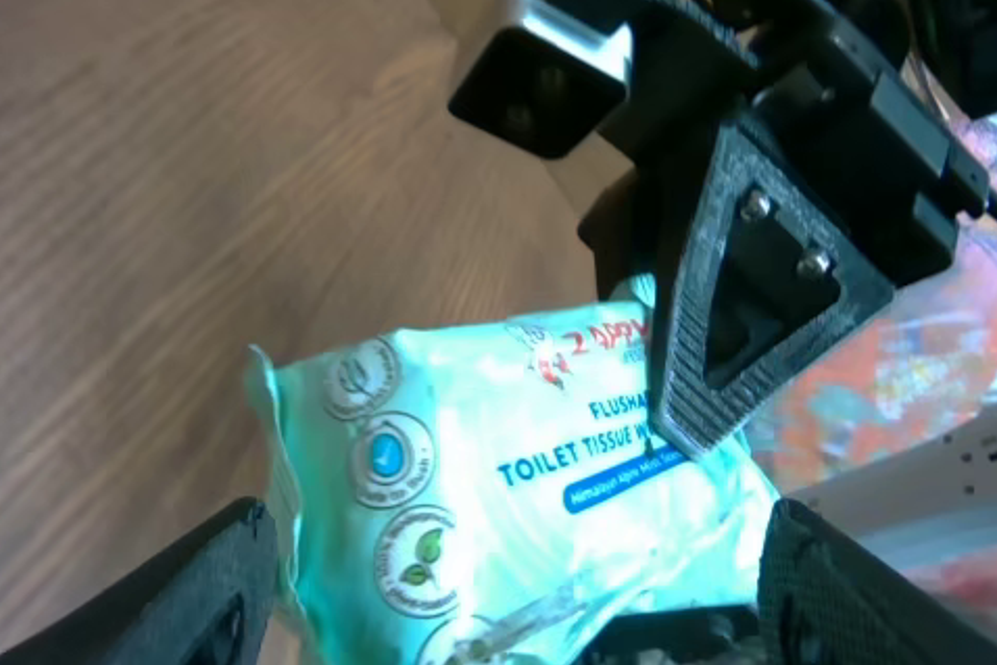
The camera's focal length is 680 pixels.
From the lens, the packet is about 10.6 centimetres away.
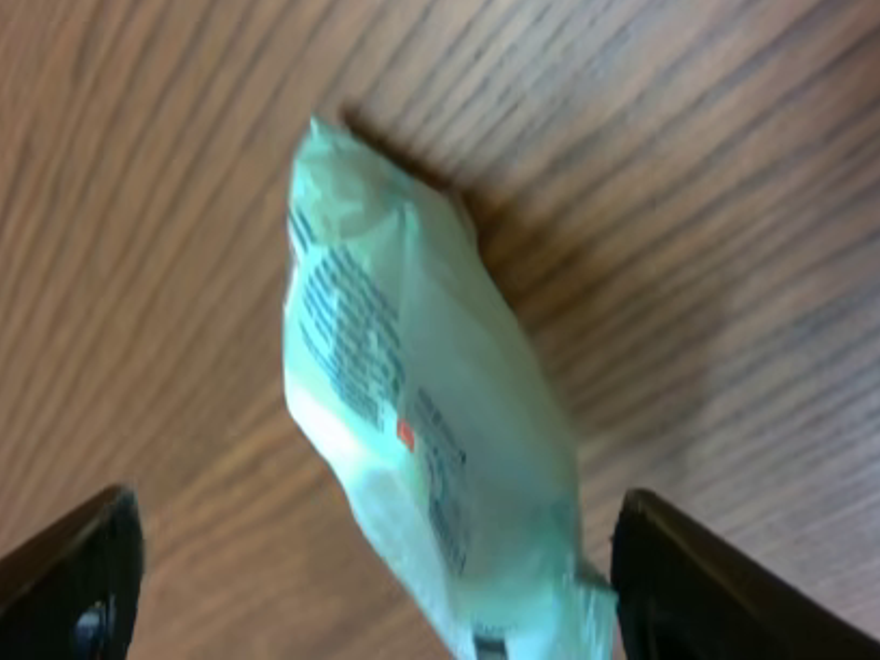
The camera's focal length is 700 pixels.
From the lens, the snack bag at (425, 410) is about 13.5 centimetres away.
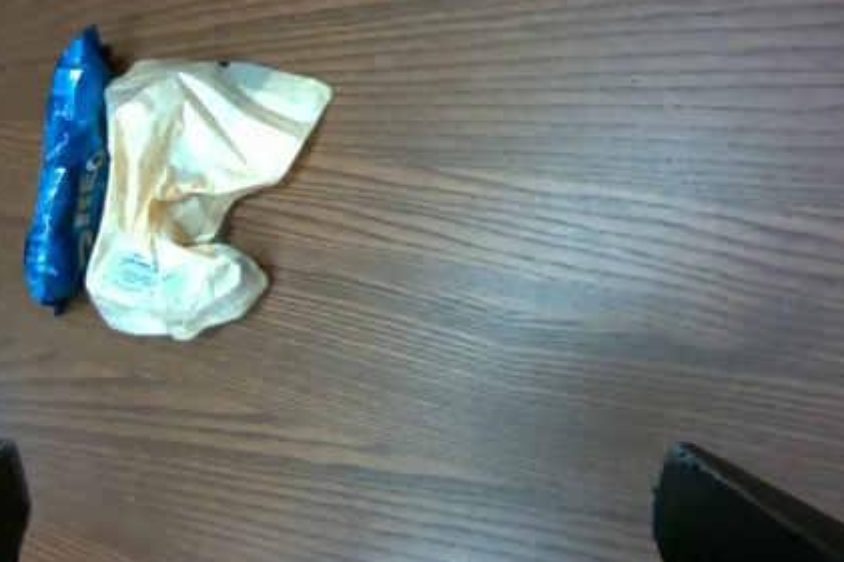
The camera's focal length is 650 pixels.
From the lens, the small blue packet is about 43.0 centimetres away.
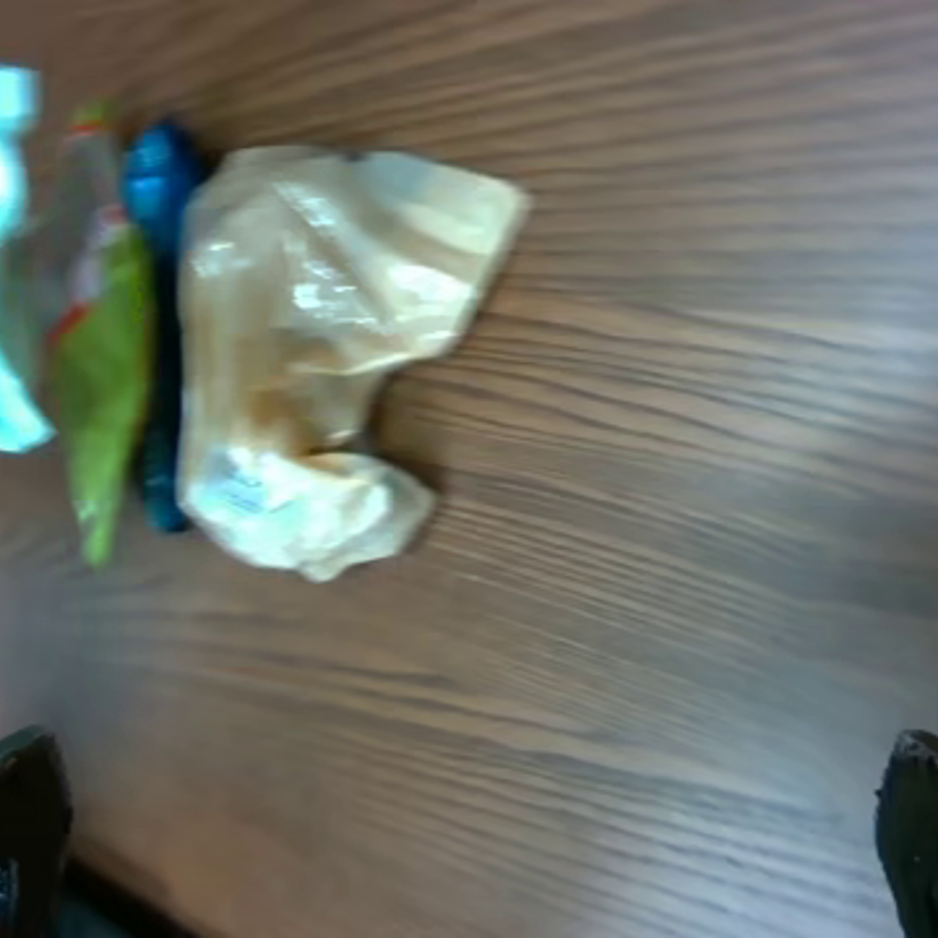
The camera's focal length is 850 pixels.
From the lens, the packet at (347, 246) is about 32.6 centimetres away.
